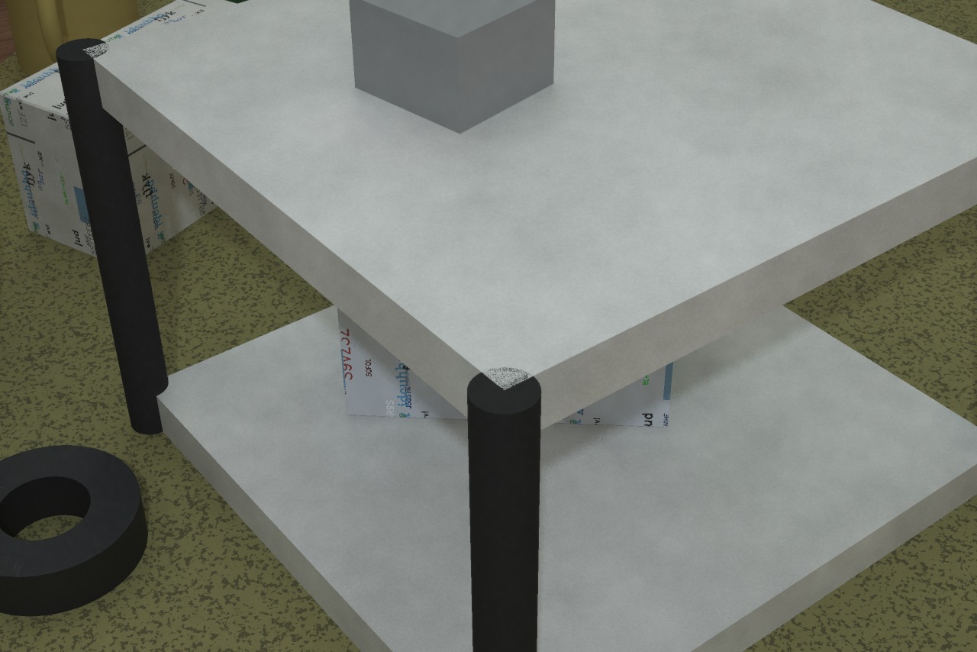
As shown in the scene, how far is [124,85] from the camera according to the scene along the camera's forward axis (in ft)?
1.503

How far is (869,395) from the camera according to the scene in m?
0.553

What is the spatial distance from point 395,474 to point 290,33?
15.8cm

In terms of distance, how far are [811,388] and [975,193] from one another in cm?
14.6

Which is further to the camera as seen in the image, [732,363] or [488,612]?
[732,363]

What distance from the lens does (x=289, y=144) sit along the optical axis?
1.394ft

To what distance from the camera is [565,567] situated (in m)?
0.482

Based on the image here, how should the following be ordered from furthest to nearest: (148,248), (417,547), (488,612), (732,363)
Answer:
(148,248) → (732,363) → (417,547) → (488,612)

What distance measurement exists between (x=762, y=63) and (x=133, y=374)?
0.258 m

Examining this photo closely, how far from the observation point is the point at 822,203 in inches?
15.61

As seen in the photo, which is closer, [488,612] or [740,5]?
[488,612]

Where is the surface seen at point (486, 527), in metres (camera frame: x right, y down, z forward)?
(0.000, 0.048, 0.348)

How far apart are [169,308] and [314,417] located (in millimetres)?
122

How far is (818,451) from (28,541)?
279 millimetres

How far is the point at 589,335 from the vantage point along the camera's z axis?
349mm

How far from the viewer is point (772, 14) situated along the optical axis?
0.495 m

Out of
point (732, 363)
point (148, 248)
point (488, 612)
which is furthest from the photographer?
point (148, 248)

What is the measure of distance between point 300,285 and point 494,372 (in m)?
0.321

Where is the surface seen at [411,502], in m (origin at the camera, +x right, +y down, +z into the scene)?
(-0.027, 0.062, 0.507)

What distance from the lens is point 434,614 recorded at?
1.527 feet

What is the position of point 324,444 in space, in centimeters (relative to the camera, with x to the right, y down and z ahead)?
(-6.0, 4.4, 53.2)

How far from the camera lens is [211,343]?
2.009ft
